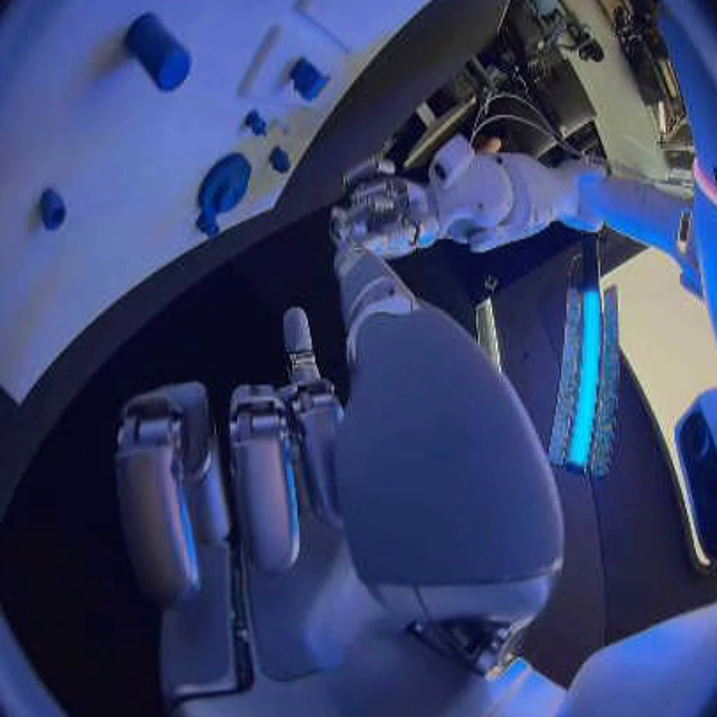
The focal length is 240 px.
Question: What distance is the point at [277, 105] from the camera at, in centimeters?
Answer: 17.2

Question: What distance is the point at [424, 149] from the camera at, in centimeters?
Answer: 136.0

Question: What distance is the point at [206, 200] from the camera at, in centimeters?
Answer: 18.4

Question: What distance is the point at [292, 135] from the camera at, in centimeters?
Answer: 23.9

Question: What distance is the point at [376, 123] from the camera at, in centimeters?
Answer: 40.3

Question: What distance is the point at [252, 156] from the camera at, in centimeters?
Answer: 21.0

